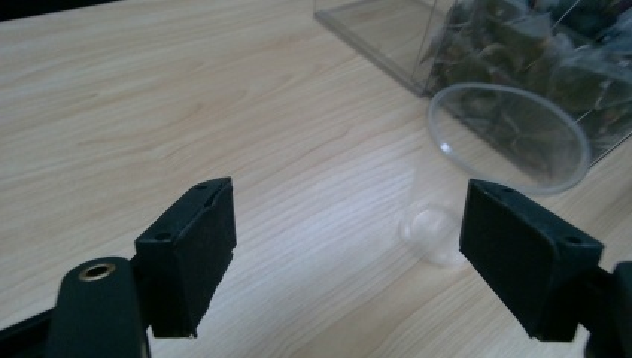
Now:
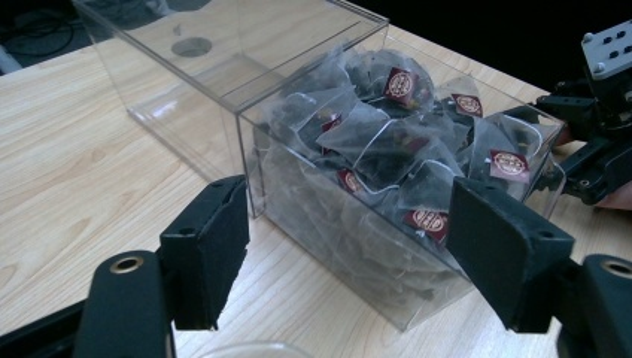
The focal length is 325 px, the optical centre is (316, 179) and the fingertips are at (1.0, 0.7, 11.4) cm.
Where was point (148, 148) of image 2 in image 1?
[332, 40]
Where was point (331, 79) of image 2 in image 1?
out of view
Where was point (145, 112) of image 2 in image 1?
[331, 16]
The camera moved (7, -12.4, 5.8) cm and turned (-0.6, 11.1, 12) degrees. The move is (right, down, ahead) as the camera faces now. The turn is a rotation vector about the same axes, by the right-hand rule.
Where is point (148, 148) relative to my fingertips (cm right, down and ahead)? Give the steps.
Same point in image 1: (332, 40)
Lens distortion: small
Without the rotation = (332, 40) rotated by (0.6, -11.1, -12) degrees = (239, 40)
Shift in y = 40 - 148 = -108 px
Pixels from centre = 40 - 179 = -139 px
Depth = (focal length * move down - pixels from centre * move ahead) / shift = (325 * (-12.4) - (-139) * 5.8) / (-108) = (-4030 - (-806.2)) / (-108) = -3223.8 / (-108) = 29.9 cm
Right of the camera = (x - centre x) * depth / focal length = (148 - 316) * 29.9 / 325 = -15.5 cm
Down from the camera = (y - centre y) * depth / focal length = (148 - 179) * 29.9 / 325 = -2.9 cm
From the fingertips = (right, down, depth) - fingertips = (-15.5, -2.9, 29.9) - (1.0, 0.7, 11.4) = (-16.5, -3.6, 18.5) cm
Between the fingers? no
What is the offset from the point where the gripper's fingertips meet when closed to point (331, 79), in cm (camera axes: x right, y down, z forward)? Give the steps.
Same point in image 1: out of view, so can't triangulate
Depth ~ 20.7 cm
Right of the camera = (x - centre x) * depth / focal length = (331 - 316) * 20.7 / 325 = 1.0 cm
Down from the camera = (y - centre y) * depth / focal length = (79 - 179) * 20.7 / 325 = -6.4 cm
From the fingertips = (right, down, depth) - fingertips = (1.0, -6.4, 20.7) - (1.0, 0.7, 11.4) = (0.0, -7.1, 9.3) cm
Between the fingers? no
